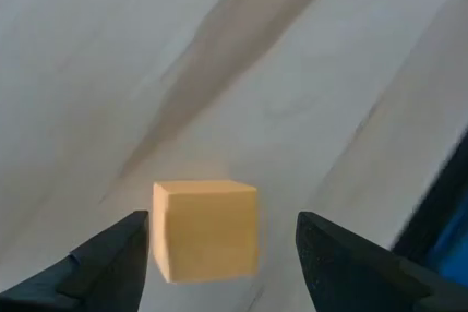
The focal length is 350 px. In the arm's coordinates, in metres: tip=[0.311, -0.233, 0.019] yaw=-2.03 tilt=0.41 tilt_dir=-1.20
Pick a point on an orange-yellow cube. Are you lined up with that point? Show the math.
Orange-yellow cube: pixel (205, 230)
Spot straight below the gripper: (228, 229)
Gap right in the image ≈ -0.008 m
Gap up in the image ≈ 0.000 m
Image right, in the arm's axes = (cos(yaw), sin(yaw)) = (cos(-2.03), sin(-2.03)) = (-0.443, -0.896)
Image up, in the arm's axes = (-sin(yaw), cos(yaw)) = (0.896, -0.443)
Move = gap right × image right + gap up × image up = -0.008 × (-0.443, -0.896) + 0.000 × (0.896, -0.443) = (0.004, 0.007) m
Target = tip + move = (0.311, -0.233) + (0.004, 0.007) = (0.315, -0.226) m
Length of the move = √(0.004² + 0.007²) = 0.008 m
Lined up (within 0.02 m)? 0.008 < 0.02, so yes
